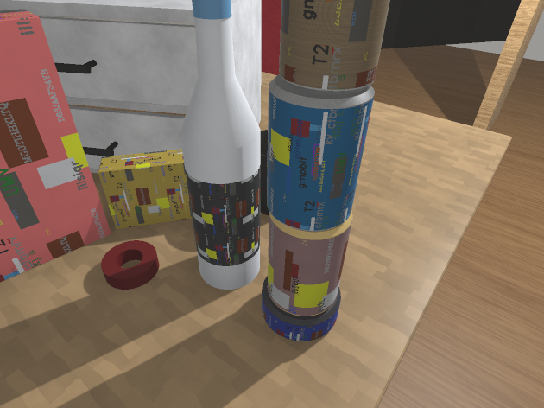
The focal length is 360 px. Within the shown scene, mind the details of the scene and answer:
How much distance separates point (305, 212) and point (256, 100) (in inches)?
20.45

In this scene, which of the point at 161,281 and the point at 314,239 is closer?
the point at 314,239

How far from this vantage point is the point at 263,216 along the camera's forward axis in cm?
53.4

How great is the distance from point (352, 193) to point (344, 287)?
0.18 metres

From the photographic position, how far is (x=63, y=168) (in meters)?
0.41

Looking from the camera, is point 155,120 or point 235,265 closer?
point 235,265

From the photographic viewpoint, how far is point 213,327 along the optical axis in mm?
381

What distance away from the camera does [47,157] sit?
39.3 centimetres

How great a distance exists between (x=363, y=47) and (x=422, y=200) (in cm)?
41.9

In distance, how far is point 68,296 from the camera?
40.9 cm

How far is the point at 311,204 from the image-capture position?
0.27m

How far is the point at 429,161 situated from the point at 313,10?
55.4 centimetres

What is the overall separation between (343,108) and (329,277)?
161 millimetres

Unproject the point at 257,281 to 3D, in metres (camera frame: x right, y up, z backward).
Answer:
(-0.017, -0.094, -0.433)

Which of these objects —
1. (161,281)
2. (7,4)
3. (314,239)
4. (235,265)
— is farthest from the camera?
(7,4)

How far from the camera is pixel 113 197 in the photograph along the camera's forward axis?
18.58 inches

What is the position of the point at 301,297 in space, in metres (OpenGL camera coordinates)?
(0.028, -0.088, -0.332)

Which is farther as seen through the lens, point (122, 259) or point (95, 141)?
point (95, 141)

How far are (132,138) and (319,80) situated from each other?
16.25 inches

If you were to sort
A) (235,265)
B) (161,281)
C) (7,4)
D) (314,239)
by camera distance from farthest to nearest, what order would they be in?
(7,4)
(161,281)
(235,265)
(314,239)

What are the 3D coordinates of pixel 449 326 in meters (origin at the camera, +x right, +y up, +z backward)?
(0.564, -0.388, -1.131)

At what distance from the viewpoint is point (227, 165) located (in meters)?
0.32

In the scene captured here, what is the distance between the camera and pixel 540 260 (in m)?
1.37
